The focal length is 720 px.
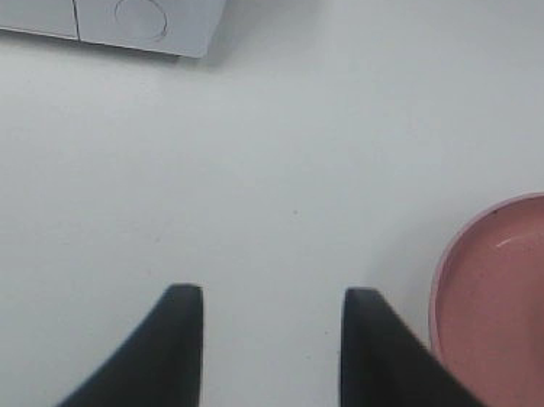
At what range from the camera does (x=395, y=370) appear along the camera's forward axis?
107 mm

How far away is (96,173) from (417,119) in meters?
0.220

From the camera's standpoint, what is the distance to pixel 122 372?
0.092 m

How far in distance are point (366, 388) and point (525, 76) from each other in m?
0.469

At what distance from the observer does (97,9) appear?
1.598 ft

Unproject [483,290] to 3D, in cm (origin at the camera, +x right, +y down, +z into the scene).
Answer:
(11.7, 4.8, 40.6)

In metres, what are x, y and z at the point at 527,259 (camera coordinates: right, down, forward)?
(0.147, 0.032, 0.422)

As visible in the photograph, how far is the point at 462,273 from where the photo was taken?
1.323 ft

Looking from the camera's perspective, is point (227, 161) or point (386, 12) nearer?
point (227, 161)

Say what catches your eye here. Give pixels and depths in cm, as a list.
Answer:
- white tabletop (322, 118): 49.7 cm
- round pink plate (511, 335): 39.1 cm

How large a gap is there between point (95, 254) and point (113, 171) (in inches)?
2.49

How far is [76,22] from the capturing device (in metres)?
0.497

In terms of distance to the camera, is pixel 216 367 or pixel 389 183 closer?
pixel 216 367

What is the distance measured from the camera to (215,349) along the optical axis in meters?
0.382

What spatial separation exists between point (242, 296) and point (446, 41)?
0.280 m

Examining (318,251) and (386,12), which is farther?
(386,12)

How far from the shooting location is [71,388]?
36.1 cm

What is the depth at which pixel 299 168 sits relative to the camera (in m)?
0.466
